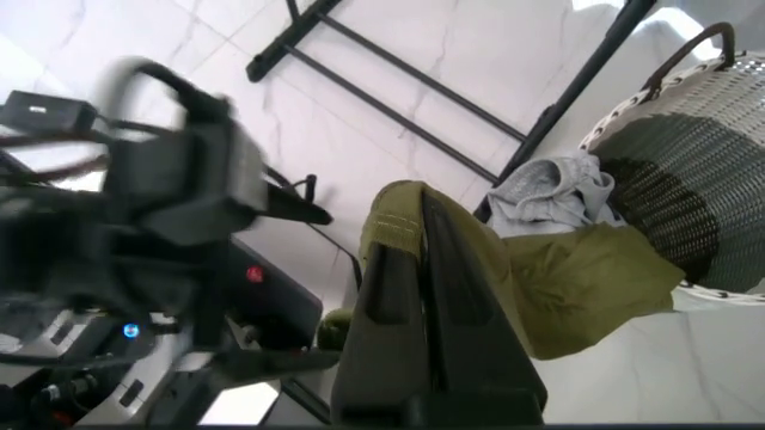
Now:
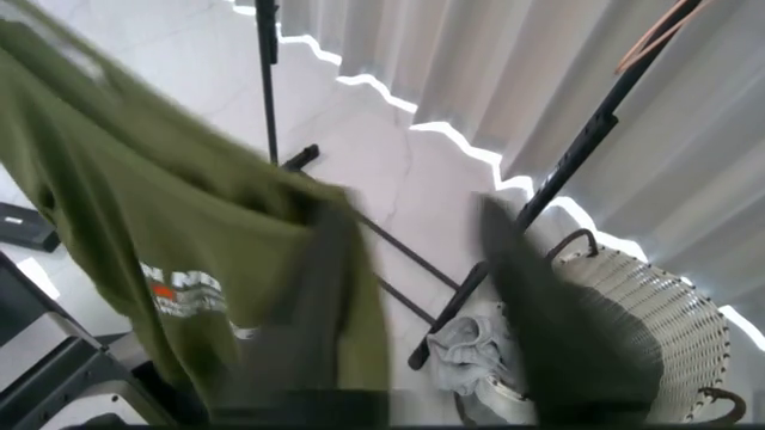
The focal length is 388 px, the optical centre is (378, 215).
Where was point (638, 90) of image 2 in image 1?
out of view
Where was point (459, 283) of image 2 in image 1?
[526, 132]
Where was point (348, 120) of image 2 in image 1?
out of view
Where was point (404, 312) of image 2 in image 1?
[460, 169]
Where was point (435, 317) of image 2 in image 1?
[497, 173]
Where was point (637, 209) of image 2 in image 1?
out of view
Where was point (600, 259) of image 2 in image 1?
[734, 73]
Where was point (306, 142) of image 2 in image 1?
out of view
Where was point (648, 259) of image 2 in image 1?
out of view
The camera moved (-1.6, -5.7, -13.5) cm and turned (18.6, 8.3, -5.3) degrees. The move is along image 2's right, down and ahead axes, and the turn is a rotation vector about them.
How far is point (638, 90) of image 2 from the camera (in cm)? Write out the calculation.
In image 1: out of view, so can't triangulate
Estimated depth: about 103.3 cm
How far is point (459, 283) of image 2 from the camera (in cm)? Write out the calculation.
In image 1: (526, 132)
Lens distortion: small
Without the rotation = (526, 132) rotated by (-18.6, -8.3, 5.3) degrees = (464, 271)
Disparity in y = 271 - 283 = -12 px
Pixels from centre = 271 - 215 = 56 px
Depth = (focal length * move down - pixels from centre * move ahead) / disparity = (388 * (-5.7) - 56 * (-13.5)) / (-12) = (-2211.6 - (-756)) / (-12) = -1455.6 / (-12) = 121.3 cm
